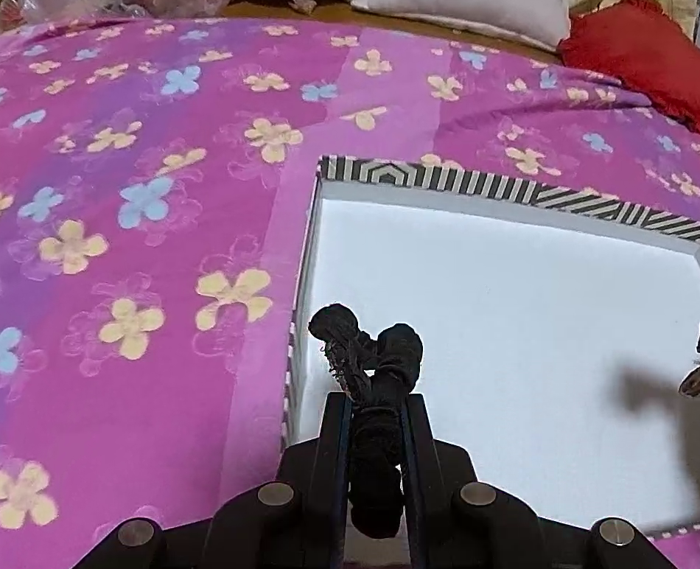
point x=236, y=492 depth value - 0.182m
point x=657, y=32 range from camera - 0.588m
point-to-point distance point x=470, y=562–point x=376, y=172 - 0.252m
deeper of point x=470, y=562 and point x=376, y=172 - point x=376, y=172
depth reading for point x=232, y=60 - 0.441m
